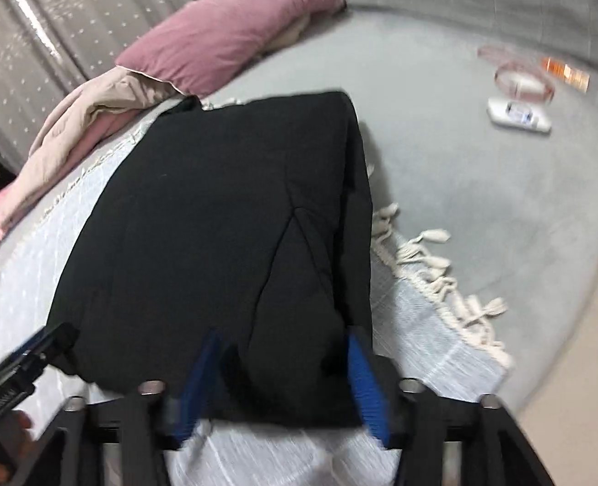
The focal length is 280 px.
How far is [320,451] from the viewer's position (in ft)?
0.481

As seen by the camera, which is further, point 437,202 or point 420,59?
point 420,59

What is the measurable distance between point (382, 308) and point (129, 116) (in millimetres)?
887

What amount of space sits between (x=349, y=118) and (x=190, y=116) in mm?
174

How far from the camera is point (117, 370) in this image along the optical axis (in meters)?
0.141

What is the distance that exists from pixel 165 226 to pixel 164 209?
0.017 m

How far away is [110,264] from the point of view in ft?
0.586

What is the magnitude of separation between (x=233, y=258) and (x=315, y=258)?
4.4 cm

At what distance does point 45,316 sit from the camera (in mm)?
303

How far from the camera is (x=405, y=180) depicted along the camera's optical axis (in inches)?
10.65

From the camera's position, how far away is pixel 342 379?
113 millimetres

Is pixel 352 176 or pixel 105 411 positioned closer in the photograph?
pixel 105 411

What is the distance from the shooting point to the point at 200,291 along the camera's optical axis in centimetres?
14.3

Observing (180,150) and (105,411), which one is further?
(180,150)

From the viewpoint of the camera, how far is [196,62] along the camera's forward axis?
0.571m

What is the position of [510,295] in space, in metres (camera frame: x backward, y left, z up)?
(-0.175, -0.170, -0.038)

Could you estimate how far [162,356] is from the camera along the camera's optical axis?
135 mm

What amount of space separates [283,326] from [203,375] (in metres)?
0.041

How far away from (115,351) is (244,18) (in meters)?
0.809

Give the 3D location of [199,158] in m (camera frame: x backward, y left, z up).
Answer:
(-0.214, 0.081, 0.070)

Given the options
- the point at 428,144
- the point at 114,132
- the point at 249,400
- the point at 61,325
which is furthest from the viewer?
the point at 114,132

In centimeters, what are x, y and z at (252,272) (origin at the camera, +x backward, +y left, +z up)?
(-13.7, 2.3, -1.4)

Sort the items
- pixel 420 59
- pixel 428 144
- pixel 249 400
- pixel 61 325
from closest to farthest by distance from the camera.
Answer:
pixel 249 400, pixel 61 325, pixel 428 144, pixel 420 59
